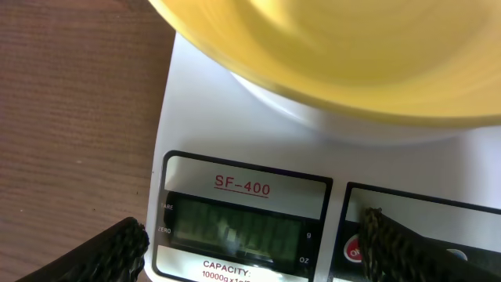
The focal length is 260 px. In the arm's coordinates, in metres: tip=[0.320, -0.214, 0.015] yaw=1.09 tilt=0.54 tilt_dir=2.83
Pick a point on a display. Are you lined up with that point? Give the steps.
Display: pixel (235, 227)
Spot straight below the gripper: (252, 227)
Error right in the image ≈ -0.008 m
Error up in the image ≈ -0.001 m
Image right, in the arm's axes = (cos(yaw), sin(yaw)) = (cos(1.09), sin(1.09)) = (0.462, 0.887)
Image up, in the arm's axes = (-sin(yaw), cos(yaw)) = (-0.887, 0.462)
Move = error right × image right + error up × image up = -0.008 × (0.462, 0.887) + (-0.001) × (-0.887, 0.462) = (-0.003, -0.008) m
Goal = tip + move = (0.320, -0.214) + (-0.003, -0.008) = (0.317, -0.222) m
Length of the move = √((-0.003)² + (-0.008)²) = 0.009 m
Lined up (within 0.02 m)? 0.009 < 0.02, so yes
